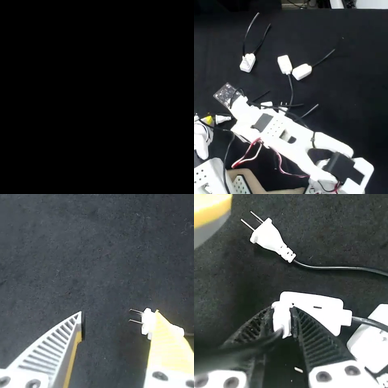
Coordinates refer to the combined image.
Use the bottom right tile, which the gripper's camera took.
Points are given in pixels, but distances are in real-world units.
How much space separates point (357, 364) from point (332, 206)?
0.132 meters

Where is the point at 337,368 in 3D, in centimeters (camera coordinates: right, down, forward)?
(2.0, 3.4, 8.0)

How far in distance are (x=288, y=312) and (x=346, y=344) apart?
0.211 ft

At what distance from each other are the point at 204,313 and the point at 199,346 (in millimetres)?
31

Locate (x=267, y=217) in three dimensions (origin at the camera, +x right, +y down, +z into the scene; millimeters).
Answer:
(-21, -66, 165)

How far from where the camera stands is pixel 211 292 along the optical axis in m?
0.170

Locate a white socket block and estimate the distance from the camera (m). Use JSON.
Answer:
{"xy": [317, 308], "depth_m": 0.137}

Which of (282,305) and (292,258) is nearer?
(282,305)

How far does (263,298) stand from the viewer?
16.6cm

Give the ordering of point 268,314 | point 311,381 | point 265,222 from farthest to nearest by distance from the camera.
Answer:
1. point 265,222
2. point 268,314
3. point 311,381

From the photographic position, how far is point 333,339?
0.099 meters

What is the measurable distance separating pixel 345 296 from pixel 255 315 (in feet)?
0.265

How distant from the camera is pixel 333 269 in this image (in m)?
0.160

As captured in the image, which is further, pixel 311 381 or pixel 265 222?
pixel 265 222

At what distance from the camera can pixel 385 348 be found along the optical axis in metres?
0.140

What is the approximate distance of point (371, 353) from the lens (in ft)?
0.459

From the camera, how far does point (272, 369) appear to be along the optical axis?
0.537 feet

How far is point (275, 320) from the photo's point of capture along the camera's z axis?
4.95 inches

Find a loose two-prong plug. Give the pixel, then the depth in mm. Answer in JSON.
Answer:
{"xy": [269, 235], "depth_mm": 154}
